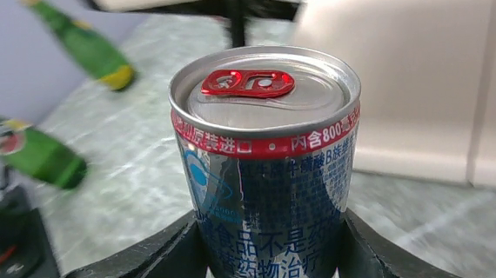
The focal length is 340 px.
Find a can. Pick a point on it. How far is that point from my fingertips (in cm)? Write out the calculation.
Where the fingertips would meet: at (272, 213), depth: about 14.9 cm
Can: at (265, 116), depth: about 8.0 cm
Forward = object depth - fingertip depth = 8.0 - 14.9 = -6.9 cm
Right of the fingertips: about 0.1 cm
Down from the fingertips: about -3.1 cm
Distance = sqrt(forward^2 + right^2 + down^2) = sqrt((-6.9)^2 + 0.1^2 + (-3.1)^2) = 7.6 cm
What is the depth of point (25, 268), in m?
0.471
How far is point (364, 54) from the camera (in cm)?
37.8
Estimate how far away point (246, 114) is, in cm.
8.1
